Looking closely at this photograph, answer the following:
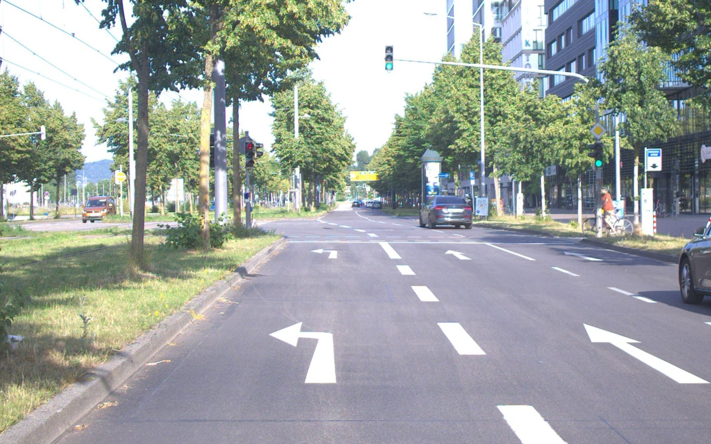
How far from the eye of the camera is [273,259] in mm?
28110

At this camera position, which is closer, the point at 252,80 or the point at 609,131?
the point at 252,80

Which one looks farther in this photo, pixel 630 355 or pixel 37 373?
pixel 630 355

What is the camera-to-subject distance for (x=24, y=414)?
8067mm

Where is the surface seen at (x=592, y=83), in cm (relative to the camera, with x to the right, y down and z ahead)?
(713, -416, 4063)

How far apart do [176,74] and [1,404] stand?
38.9 feet

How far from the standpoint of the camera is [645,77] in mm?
39914

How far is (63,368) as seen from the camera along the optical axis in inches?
400

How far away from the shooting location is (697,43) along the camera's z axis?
101ft

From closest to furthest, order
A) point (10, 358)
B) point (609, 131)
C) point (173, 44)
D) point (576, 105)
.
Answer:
point (10, 358), point (173, 44), point (609, 131), point (576, 105)

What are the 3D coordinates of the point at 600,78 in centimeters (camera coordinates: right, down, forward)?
(742, -433, 4083)

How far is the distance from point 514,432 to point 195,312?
7138mm

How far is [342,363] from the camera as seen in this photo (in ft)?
39.1

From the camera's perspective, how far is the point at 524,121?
67.0 meters

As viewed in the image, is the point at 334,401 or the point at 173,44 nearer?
the point at 334,401

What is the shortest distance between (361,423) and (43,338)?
4.50 metres

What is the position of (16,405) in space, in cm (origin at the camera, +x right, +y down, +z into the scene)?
(-215, 116, 856)

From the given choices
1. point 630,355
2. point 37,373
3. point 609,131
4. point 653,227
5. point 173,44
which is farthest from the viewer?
point 609,131

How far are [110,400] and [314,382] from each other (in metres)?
1.84

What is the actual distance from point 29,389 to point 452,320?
7.54 metres

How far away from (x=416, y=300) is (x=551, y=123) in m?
40.8

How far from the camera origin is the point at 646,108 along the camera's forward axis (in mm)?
38742

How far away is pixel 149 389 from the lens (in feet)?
34.4
